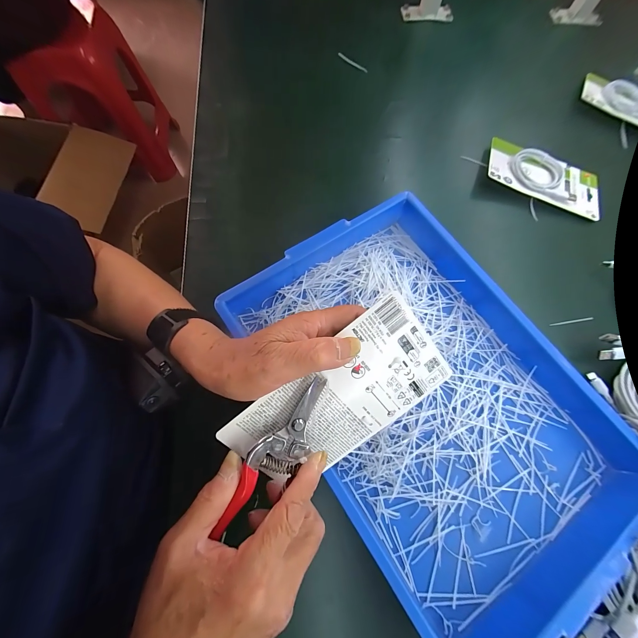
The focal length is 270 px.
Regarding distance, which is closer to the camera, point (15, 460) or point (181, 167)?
point (15, 460)

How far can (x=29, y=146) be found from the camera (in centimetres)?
102.7

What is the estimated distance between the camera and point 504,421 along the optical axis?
1.013 ft

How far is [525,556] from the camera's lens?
0.27 m

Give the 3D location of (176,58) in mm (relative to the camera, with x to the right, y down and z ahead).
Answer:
(-899, -1641, 1723)

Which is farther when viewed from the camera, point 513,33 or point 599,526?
point 513,33

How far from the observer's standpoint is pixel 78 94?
100.7 centimetres

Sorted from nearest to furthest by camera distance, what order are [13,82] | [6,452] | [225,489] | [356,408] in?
[6,452] < [225,489] < [356,408] < [13,82]

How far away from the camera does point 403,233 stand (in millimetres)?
378

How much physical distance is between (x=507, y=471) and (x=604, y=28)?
75.8 centimetres

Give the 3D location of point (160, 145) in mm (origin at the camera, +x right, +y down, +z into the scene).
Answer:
(-705, -774, 1215)

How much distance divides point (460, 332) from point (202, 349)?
29.5 cm

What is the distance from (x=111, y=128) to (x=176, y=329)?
4.547 feet

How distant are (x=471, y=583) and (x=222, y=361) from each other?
32.1 centimetres

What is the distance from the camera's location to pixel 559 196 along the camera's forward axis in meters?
0.38

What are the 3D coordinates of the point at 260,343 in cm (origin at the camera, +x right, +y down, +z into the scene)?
(-4.3, 1.8, 20.1)

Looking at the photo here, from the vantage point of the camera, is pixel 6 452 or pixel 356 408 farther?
pixel 356 408

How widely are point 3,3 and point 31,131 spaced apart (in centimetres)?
38.2

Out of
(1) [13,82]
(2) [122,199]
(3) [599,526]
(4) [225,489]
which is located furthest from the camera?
(2) [122,199]

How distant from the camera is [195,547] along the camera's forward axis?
0.18 metres

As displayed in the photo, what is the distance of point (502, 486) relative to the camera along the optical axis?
0.29 m

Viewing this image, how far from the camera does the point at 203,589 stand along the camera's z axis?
0.532ft

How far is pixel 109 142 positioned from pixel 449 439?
143.3 centimetres
